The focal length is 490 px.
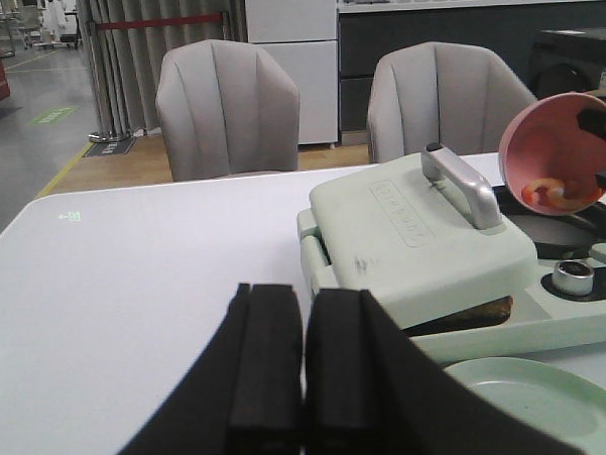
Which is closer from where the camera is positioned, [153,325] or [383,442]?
[383,442]

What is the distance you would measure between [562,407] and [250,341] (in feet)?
1.340

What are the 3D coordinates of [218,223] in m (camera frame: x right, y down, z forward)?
(-0.131, -0.006, 0.767)

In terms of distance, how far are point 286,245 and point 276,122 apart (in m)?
1.107

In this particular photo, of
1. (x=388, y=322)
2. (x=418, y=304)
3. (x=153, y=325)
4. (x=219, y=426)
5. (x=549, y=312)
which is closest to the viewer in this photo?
(x=219, y=426)

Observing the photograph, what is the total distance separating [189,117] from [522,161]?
1.284m

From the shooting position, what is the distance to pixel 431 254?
42.8 cm

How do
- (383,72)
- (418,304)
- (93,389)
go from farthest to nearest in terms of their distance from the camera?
(383,72), (93,389), (418,304)

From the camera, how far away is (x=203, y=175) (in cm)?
173.7

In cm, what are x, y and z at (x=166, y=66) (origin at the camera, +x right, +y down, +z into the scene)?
(-44.6, -52.9, 161.3)

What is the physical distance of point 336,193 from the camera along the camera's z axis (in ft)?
1.874

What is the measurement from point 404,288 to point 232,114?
4.753ft

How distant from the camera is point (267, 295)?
10.9 centimetres

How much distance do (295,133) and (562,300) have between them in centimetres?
137.2

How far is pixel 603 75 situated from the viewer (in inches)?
74.18

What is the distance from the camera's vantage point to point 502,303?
0.424 meters

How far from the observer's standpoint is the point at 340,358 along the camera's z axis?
0.091m

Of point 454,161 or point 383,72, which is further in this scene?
point 383,72

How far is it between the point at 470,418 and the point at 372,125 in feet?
4.285

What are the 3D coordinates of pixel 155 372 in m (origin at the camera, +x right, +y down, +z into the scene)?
(-0.139, 0.137, 0.480)

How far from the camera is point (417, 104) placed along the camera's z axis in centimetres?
141.1

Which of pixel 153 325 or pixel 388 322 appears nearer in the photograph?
pixel 388 322

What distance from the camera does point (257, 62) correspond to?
1704 mm
